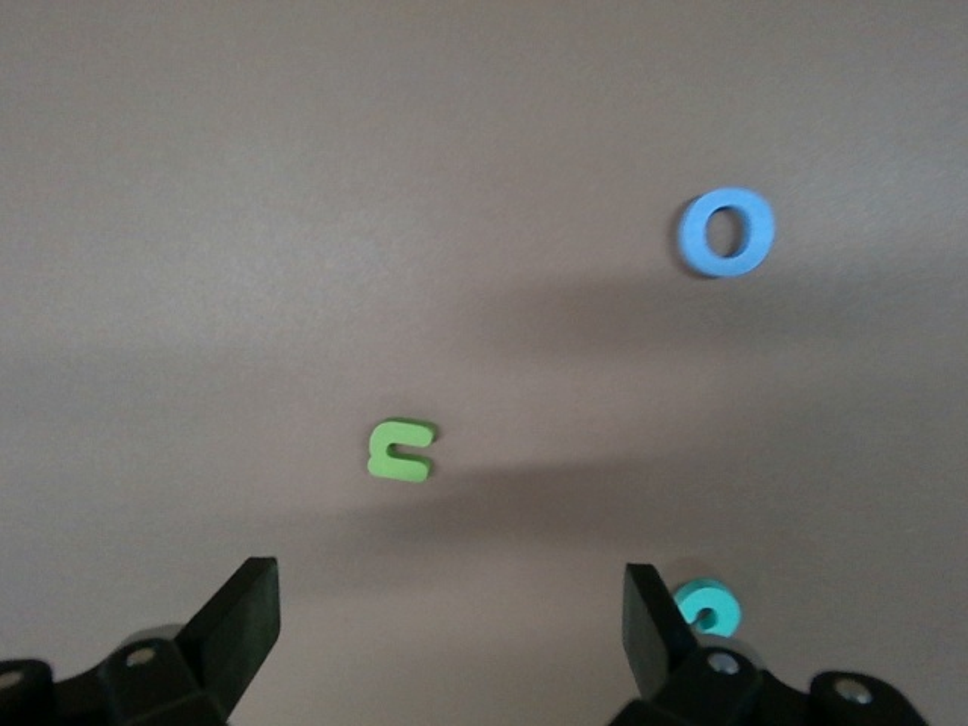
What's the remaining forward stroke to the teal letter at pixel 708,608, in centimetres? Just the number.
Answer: 7.2
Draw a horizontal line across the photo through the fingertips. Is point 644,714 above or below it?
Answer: below
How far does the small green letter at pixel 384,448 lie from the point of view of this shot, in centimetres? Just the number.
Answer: 23.5
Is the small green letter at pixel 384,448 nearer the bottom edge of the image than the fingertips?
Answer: no
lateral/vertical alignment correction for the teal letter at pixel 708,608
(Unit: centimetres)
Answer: 10.1 right; 4.3 down
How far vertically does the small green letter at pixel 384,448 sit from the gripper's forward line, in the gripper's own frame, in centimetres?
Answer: 2.4 up
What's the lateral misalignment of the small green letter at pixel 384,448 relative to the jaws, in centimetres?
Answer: 3.1 left
